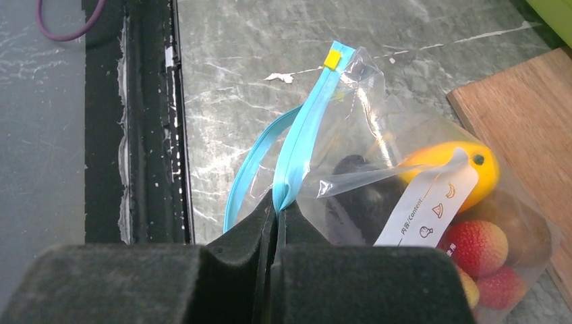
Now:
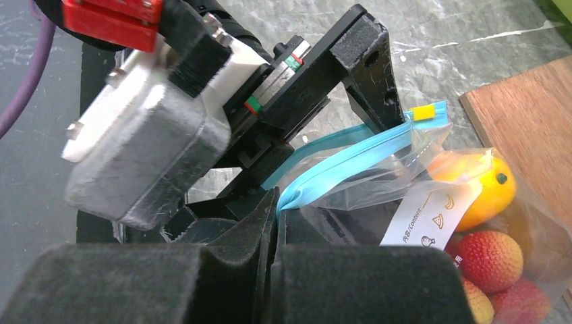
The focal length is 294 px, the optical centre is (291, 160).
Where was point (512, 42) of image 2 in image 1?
[493, 42]
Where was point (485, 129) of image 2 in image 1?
[471, 124]
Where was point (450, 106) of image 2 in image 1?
[439, 104]
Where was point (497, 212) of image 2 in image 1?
[483, 198]
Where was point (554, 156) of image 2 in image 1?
[537, 146]
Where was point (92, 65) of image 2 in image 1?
[96, 76]
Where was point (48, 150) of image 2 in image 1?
[55, 160]
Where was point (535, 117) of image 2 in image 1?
[518, 111]
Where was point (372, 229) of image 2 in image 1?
[368, 216]
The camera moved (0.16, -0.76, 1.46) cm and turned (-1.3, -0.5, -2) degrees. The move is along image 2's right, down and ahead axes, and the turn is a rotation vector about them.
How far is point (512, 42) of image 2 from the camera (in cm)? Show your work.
In image 1: (493, 42)
Lens distortion: small
Corrected for the turn = (493, 42) rotated by (1.3, 0.5, 2) degrees = (503, 41)
Shift in x = 503 - 512 = -9 px, too small to triangulate
Estimated depth ≈ 31.6 cm
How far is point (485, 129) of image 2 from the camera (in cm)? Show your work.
In image 1: (471, 124)
Lens distortion: small
Corrected for the turn = (471, 124) rotated by (1.3, 0.5, 2) degrees = (476, 123)
Shift in x = 476 - 485 = -9 px, too small to triangulate
Estimated depth ≈ 28.5 cm
